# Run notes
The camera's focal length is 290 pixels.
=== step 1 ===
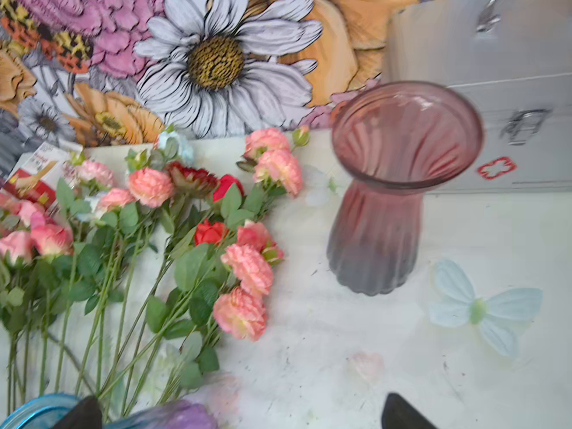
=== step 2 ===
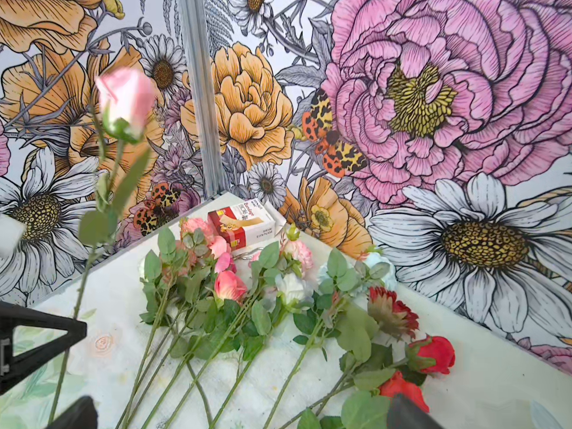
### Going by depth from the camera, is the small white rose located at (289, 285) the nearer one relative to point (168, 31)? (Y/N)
Y

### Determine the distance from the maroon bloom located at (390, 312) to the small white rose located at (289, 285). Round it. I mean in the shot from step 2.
0.16 m

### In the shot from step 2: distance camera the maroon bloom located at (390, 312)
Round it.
0.47 m

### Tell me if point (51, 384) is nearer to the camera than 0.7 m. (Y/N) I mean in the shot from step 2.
Y

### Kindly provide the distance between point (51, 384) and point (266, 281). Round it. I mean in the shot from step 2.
0.38 m

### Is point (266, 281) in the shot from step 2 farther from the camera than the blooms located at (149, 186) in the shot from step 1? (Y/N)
Y

